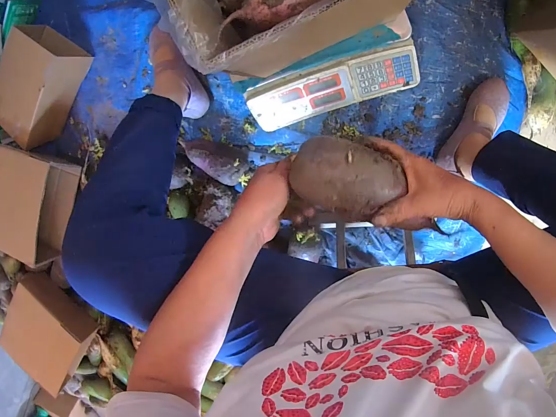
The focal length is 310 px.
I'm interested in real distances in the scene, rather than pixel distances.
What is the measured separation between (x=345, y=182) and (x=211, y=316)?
189 mm

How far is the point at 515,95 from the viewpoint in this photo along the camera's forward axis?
1.594ft

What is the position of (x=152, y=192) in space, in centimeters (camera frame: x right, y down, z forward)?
(-16.7, -2.4, 39.1)

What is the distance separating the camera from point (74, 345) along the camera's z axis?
0.635 meters

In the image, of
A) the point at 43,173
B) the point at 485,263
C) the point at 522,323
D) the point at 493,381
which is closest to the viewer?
the point at 493,381

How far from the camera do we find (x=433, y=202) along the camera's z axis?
0.289 m

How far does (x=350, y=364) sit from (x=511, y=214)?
218 mm

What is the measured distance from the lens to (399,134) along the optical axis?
582 mm

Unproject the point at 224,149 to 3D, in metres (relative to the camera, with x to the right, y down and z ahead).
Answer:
(-0.112, -0.122, 0.635)

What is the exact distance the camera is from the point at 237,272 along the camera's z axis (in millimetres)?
321

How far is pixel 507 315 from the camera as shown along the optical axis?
0.290 m

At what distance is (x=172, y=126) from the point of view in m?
0.492

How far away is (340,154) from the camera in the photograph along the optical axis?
0.307m

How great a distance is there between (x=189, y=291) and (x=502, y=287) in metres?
0.373

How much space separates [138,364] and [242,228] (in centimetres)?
18.0

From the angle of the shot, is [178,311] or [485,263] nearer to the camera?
[178,311]

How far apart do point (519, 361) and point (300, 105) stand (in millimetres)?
527

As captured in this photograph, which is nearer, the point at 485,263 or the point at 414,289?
the point at 414,289

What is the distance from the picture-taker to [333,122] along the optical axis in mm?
607

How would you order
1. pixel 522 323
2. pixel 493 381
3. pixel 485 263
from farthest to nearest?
pixel 485 263
pixel 522 323
pixel 493 381

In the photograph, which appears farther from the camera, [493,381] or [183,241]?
[183,241]

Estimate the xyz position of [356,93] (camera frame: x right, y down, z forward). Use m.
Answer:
(0.141, -0.218, 0.548)

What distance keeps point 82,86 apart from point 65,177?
238 mm
